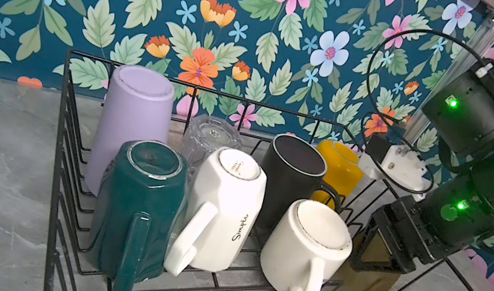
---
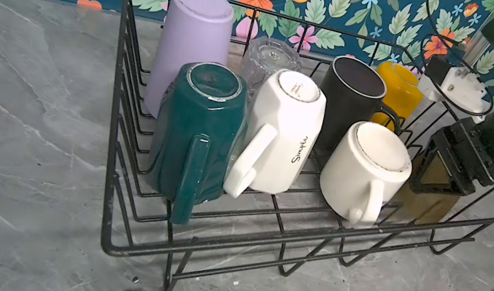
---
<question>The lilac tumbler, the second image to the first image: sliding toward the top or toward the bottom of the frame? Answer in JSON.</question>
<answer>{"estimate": "toward the bottom"}</answer>
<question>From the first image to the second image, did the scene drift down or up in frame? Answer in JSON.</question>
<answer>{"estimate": "up"}</answer>
